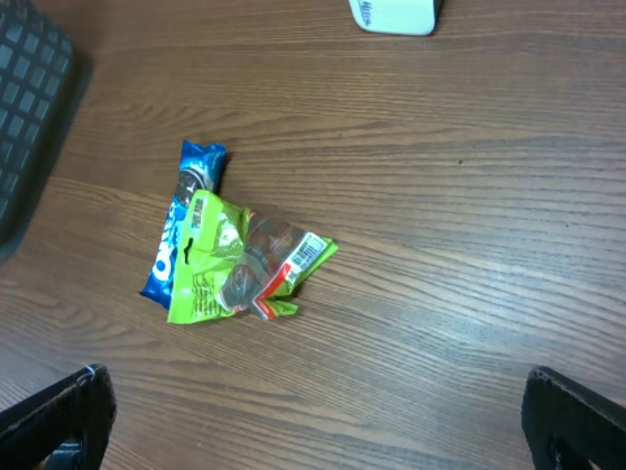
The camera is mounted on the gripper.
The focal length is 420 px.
what is distance of the surface at x=179, y=41 to the camera
[meters]
Answer: Around 0.586 m
what is distance of the surface at x=60, y=358 to the camera
[meters]
Answer: Around 0.539 m
what is distance of the surface at x=597, y=302 to the camera
[meters]
Answer: Around 0.327 m
